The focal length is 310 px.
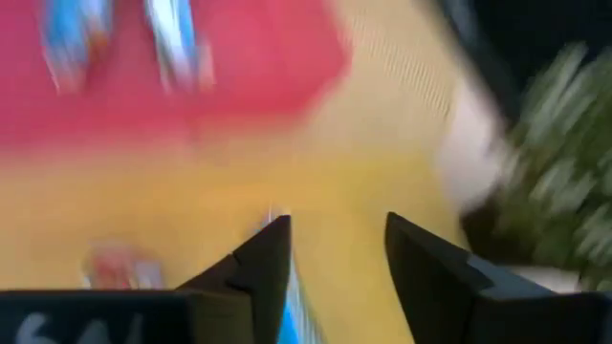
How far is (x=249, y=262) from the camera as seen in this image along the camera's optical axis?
7.0cm

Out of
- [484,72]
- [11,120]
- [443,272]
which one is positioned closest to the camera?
[443,272]

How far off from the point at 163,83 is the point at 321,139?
0.13 m

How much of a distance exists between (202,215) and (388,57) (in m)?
0.26

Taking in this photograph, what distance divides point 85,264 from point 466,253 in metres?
0.19

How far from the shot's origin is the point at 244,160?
0.743ft

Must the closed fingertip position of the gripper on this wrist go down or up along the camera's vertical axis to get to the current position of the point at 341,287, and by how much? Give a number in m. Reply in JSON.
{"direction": "down", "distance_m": 0.059}

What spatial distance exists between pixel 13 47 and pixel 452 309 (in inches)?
11.17

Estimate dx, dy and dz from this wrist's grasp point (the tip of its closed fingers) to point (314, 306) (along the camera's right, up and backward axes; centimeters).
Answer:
(-0.6, -6.8, -9.2)

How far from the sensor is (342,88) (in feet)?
0.96

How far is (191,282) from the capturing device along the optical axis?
0.06 metres

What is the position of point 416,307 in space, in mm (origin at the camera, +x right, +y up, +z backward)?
(28, -35, -80)

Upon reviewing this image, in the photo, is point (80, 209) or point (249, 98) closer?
point (80, 209)

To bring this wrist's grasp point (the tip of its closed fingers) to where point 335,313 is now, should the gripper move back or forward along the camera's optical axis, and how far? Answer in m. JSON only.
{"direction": "forward", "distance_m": 0.094}

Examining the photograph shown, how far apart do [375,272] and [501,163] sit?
21.6 centimetres

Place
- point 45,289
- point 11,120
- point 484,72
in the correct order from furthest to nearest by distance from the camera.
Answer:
1. point 484,72
2. point 11,120
3. point 45,289

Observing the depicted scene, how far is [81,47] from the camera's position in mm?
204

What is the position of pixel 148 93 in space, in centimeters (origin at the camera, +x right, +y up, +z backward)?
(-11.4, 5.8, -22.0)

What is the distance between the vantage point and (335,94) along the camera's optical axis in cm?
28.8

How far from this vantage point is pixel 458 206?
0.29 m

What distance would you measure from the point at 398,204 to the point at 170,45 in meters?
0.22

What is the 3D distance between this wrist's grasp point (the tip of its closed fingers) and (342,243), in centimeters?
12.2

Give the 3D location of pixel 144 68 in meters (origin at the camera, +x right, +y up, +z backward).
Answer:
(-0.120, 0.078, -0.227)

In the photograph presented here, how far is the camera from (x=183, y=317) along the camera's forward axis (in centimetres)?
3.5

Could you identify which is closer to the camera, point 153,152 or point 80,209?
point 80,209

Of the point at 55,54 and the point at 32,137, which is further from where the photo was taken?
the point at 55,54

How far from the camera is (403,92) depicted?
0.32 m
